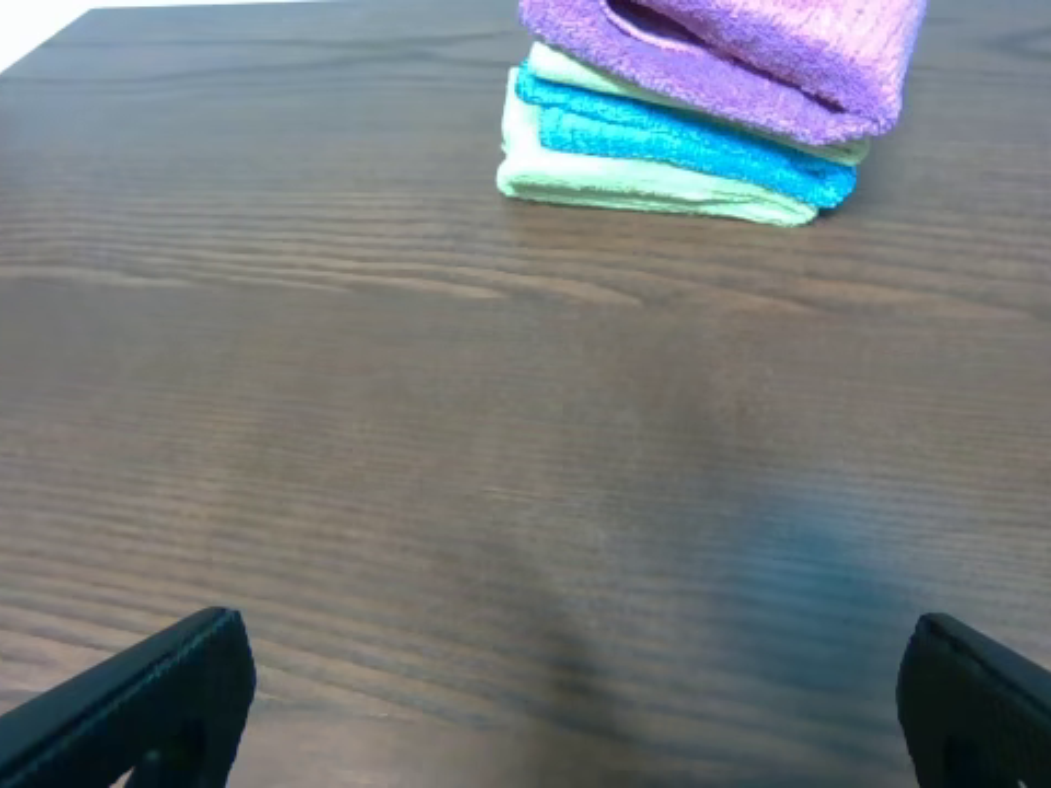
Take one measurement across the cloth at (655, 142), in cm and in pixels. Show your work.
Physical size ≈ 14.9 cm
Opposite edges: (532, 105), (845, 199)
Size in pixels = sqrt((845 - 532)^2 + (199 - 105)^2) = 327 px
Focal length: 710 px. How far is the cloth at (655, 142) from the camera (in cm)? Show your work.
Distance from the camera = focal length * physical size / size in pixels = 710 * 14.9 / 327 = 32.4 cm
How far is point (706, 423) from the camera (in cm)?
26.8
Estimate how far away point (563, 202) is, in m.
0.362
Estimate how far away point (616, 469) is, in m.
0.258
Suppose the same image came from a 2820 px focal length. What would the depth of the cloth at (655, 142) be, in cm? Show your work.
Distance from the camera = focal length * physical size / size in pixels = 2820 * 14.9 / 327 = 128.5 cm
